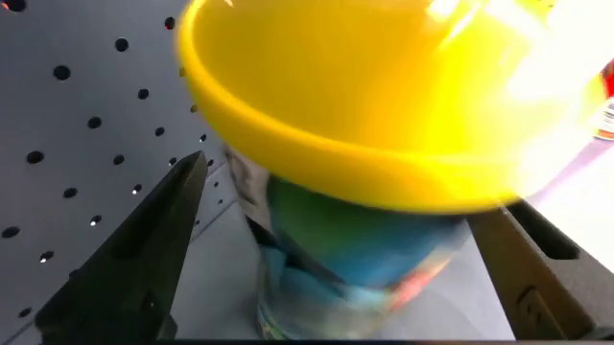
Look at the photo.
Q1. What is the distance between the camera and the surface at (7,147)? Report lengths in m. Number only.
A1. 0.136

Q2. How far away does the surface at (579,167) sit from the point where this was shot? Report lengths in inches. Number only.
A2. 12.2

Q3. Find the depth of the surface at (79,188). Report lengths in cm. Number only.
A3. 17.0

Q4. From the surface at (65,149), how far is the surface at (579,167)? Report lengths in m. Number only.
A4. 0.424

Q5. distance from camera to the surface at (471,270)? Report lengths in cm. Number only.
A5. 23.8

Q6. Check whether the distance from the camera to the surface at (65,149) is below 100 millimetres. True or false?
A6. false

